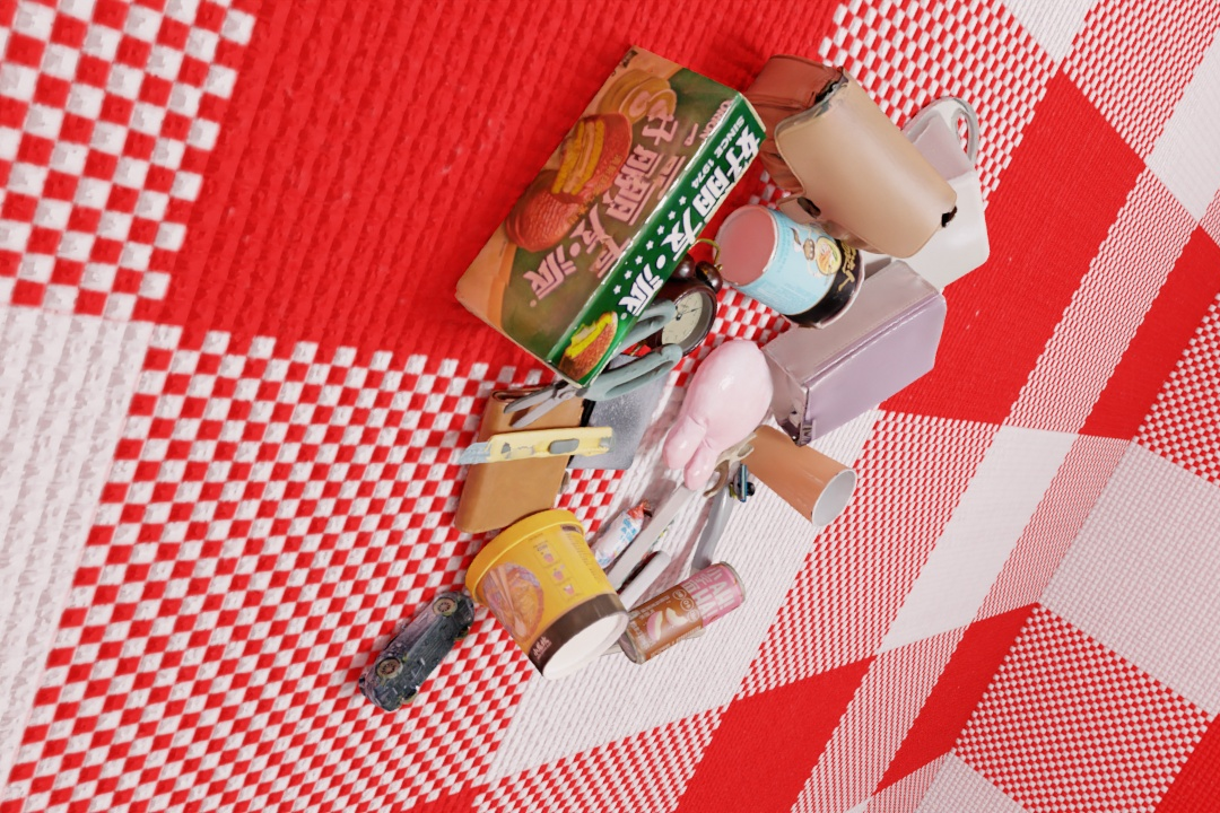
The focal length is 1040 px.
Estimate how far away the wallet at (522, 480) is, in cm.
89.9
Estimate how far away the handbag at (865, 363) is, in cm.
115.5
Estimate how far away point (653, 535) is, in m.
1.093
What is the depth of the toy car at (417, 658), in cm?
91.8
